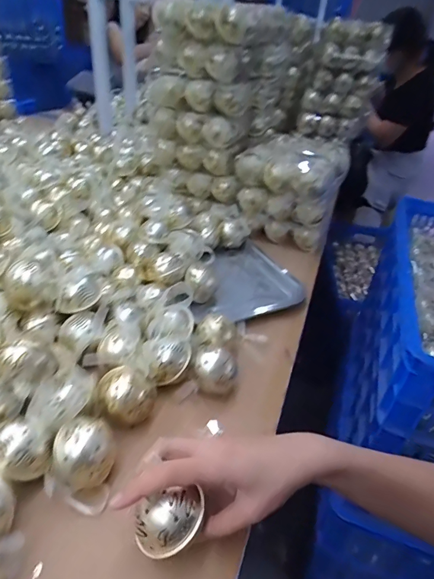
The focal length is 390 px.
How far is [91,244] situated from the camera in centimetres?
63.2

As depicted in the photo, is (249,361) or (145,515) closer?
(145,515)

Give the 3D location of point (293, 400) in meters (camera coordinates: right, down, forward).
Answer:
(0.238, 0.345, 1.197)

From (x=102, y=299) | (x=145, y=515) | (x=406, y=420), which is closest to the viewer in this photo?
(x=145, y=515)

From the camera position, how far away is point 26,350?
0.361 metres

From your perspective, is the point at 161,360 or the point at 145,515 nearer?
the point at 145,515

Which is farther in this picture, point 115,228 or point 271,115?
point 271,115

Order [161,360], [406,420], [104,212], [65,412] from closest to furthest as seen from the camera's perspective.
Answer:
[65,412] → [161,360] → [406,420] → [104,212]

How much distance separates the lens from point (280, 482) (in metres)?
0.302

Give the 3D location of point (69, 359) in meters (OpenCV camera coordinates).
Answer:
(-0.168, 0.079, 0.437)

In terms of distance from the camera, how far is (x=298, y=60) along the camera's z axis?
1187 millimetres

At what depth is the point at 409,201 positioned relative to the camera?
1.010 metres

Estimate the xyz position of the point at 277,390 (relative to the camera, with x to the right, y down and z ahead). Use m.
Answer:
(0.076, 0.126, 0.481)

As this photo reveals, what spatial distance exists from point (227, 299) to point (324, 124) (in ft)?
2.680

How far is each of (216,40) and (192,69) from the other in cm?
6.7

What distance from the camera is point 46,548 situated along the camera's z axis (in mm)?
311

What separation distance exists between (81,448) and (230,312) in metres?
0.322

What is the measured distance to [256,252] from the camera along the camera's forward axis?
28.64 inches

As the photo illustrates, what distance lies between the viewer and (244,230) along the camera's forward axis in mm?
740

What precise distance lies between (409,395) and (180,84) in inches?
25.26

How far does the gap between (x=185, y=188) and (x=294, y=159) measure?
23.3 cm

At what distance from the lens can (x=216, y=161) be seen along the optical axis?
75.1 centimetres

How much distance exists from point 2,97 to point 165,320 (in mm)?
1140
